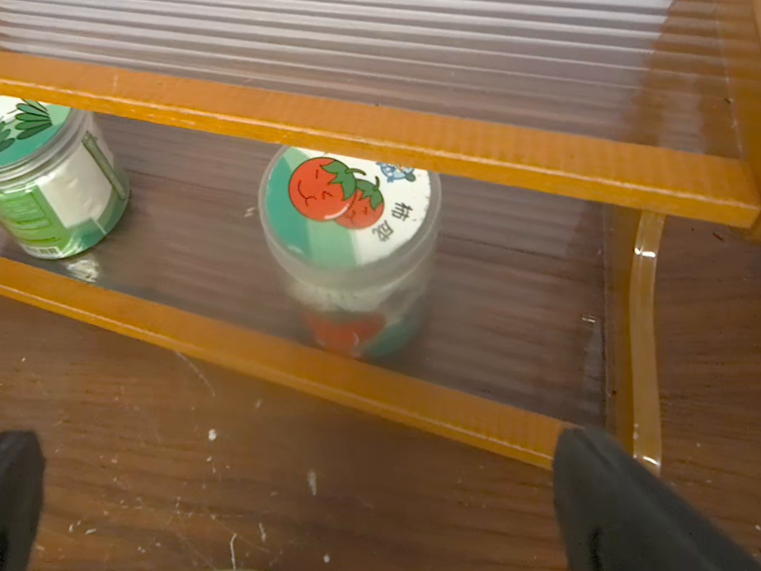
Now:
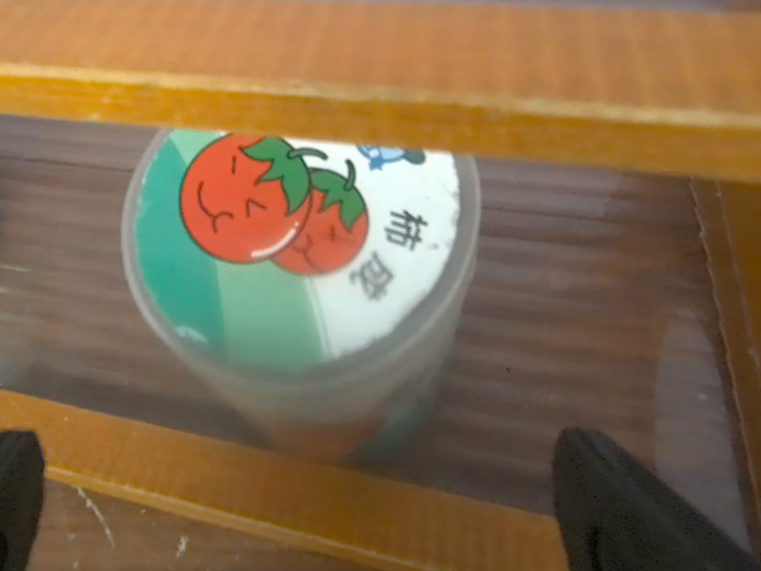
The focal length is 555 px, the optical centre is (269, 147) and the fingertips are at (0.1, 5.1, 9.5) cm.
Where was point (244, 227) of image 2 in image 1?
[321, 204]
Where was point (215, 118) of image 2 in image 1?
[325, 147]
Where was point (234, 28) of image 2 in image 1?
[336, 113]
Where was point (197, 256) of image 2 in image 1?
[297, 215]
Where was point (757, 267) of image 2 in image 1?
[618, 275]
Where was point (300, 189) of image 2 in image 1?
[350, 188]
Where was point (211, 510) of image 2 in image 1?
[280, 372]
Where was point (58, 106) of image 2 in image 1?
[263, 137]
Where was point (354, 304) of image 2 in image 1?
[373, 243]
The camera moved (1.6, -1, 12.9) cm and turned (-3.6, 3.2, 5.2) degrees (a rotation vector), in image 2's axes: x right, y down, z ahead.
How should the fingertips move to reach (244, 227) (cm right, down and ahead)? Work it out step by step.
Match in image 1: (321, 204)
Lens distortion: small
With the camera's turn undone = (321, 204) rotated by (3.6, -3.2, -5.2) degrees = (293, 165)
Disparity in y = 165 - 227 = -62 px
Pixels from centre = 165 - 147 = 18 px
Depth = (focal length * move down - pixels from centre * move ahead) / disparity = (555 * (-1) - 18 * 12.9) / (-62) = (-555 - 232.2) / (-62) = -787.2 / (-62) = 12.7 cm
Right of the camera = (x - centre x) * depth / focal length = (244 - 269) * 12.7 / 555 = -0.6 cm
Down from the camera = (y - centre y) * depth / focal length = (227 - 147) * 12.7 / 555 = 1.8 cm
From the fingertips = (right, down, depth) - fingertips = (-0.6, 1.8, 12.7) - (0.1, 5.1, 9.5) = (-0.7, -3.3, 3.2) cm
Between the fingers? no
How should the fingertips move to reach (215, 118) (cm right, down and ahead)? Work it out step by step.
Match in image 1: (325, 147)
Lens distortion: small
With the camera's turn undone = (325, 147) rotated by (3.6, -3.2, -5.2) degrees = (292, 109)
Disparity in x = 292 - 215 = 77 px
Pixels from centre = 292 - 269 = 23 px
Depth = (focal length * move right - pixels from centre * move ahead) / disparity = (555 * 1.6 - 23 * 12.9) / 77 = (888 - 296.7) / 77 = 591.3 / 77 = 7.7 cm
Right of the camera = (x - centre x) * depth / focal length = (215 - 269) * 7.7 / 555 = -0.7 cm
Down from the camera = (y - centre y) * depth / focal length = (118 - 147) * 7.7 / 555 = -0.4 cm
From the fingertips = (right, down, depth) - fingertips = (-0.7, -0.4, 7.7) - (0.1, 5.1, 9.5) = (-0.8, -5.5, -1.8) cm
Between the fingers? no
